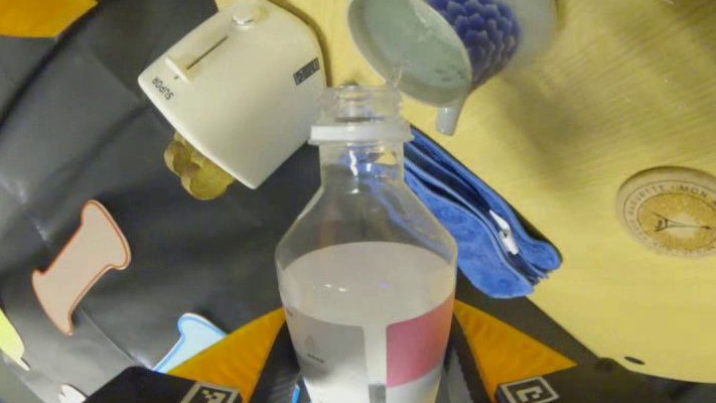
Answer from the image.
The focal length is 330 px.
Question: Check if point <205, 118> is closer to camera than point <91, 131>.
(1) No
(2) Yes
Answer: 2

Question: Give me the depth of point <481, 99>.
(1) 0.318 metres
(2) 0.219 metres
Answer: 2

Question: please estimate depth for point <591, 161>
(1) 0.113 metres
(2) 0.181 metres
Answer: 2

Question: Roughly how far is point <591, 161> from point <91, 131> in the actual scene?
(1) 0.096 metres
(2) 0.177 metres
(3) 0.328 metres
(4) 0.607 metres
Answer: 4

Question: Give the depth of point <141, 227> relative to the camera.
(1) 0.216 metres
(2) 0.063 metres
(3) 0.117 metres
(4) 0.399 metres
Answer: 4

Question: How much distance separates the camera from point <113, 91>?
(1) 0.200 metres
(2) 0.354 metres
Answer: 2

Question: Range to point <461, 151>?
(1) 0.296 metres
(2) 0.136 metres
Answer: 1

